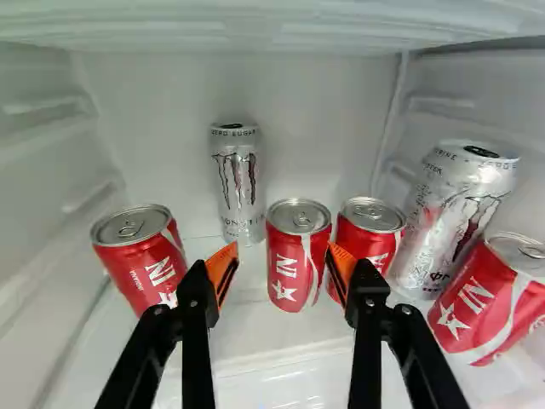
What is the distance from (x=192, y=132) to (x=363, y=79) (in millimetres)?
224

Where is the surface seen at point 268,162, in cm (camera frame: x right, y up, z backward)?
(-1.7, 7.1, -28.7)

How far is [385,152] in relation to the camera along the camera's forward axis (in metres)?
0.303

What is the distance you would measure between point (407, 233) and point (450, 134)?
0.393 feet

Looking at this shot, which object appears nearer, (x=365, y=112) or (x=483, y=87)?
(x=483, y=87)

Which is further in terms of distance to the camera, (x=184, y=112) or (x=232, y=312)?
(x=184, y=112)

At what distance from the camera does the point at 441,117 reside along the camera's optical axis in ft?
0.727

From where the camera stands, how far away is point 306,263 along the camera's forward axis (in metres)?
0.164

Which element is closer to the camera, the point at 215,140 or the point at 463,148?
the point at 463,148

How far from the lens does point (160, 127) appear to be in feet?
0.801

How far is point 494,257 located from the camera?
0.134 metres

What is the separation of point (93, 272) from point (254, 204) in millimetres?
185

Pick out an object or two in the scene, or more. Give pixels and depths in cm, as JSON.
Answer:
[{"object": "red can", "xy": [298, 256], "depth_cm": 16.1}, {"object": "slim silver can", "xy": [239, 183], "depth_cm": 23.1}]

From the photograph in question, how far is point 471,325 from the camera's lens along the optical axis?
150 mm

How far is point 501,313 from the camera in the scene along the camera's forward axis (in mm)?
133

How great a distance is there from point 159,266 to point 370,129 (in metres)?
0.302

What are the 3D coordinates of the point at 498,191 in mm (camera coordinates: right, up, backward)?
(158, 16, -144)

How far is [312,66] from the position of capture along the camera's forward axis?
23.8cm
